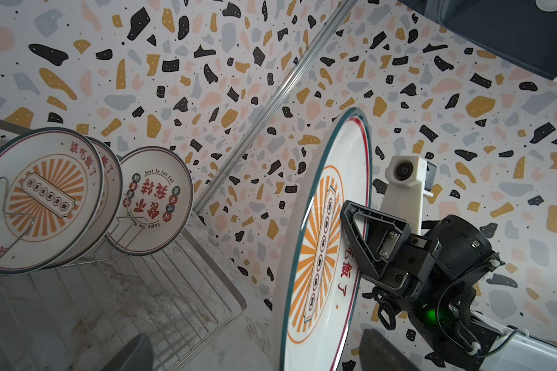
**The gripper must shift which way to line up with the rack near x=158, y=281, left or right?**
Left.

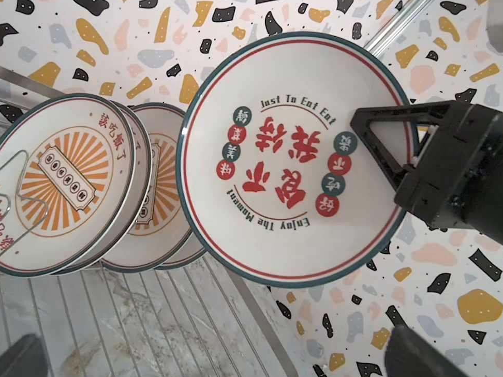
**The gripper must shift which way to line up with the red-lettered plate near x=284, y=161, left or right?**
Right.

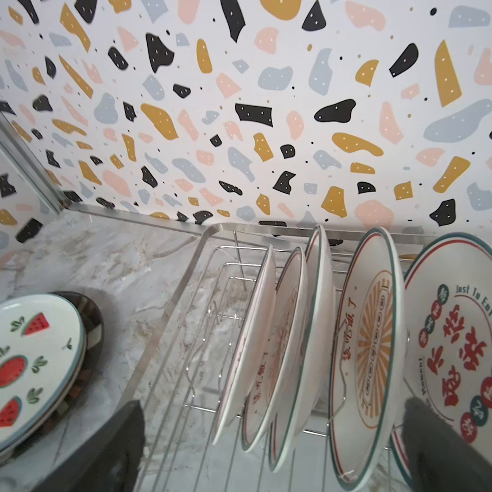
**The gripper must shift which way to line up with the dark plate near x=92, y=325, left or right?**
Left.

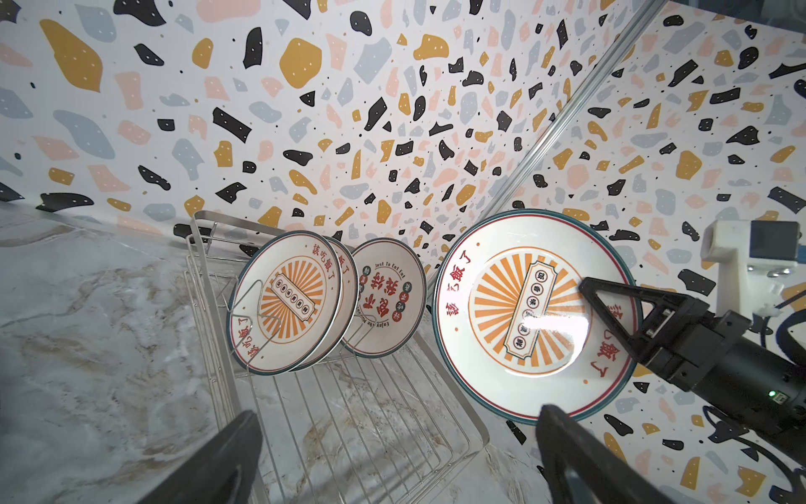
**The gripper must shift which way to line up with the sunburst plate near x=535, y=316, left or right?**
Right.

